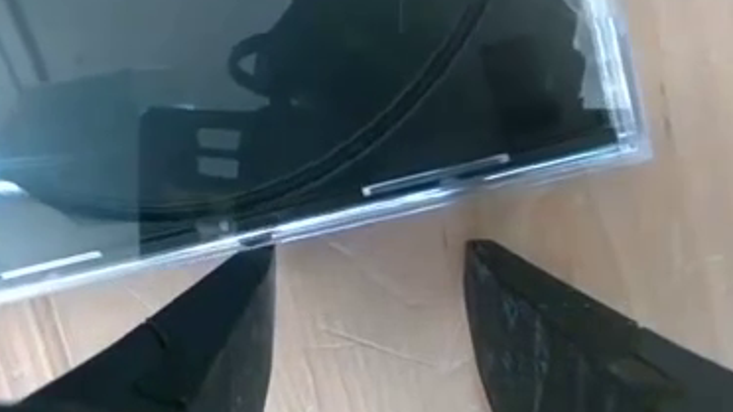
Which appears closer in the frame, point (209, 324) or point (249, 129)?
point (209, 324)

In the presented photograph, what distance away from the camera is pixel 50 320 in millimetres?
116

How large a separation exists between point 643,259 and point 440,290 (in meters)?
0.033

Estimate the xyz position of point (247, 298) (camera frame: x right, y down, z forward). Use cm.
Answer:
(-1.5, 1.1, 7.9)

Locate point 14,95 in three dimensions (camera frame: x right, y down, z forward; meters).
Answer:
(-0.060, -0.019, 0.104)

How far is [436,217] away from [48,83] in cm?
6.9

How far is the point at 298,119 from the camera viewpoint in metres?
0.105

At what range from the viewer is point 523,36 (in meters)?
0.100

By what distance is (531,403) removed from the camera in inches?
3.29

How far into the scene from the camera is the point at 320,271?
11.2cm

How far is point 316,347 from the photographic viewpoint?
0.117 meters

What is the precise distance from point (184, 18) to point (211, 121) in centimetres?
1.7

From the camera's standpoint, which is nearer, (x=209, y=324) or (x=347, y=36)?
(x=209, y=324)

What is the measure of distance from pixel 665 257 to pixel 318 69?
6.4cm

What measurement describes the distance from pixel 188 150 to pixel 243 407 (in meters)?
0.047

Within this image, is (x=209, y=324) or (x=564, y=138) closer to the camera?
(x=209, y=324)

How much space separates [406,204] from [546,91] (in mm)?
28

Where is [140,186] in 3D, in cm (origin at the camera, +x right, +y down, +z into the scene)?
(-3.9, -0.3, 10.8)

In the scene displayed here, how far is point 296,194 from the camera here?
10.8 cm

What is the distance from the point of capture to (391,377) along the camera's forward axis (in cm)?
11.8

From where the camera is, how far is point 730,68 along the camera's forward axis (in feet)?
0.324
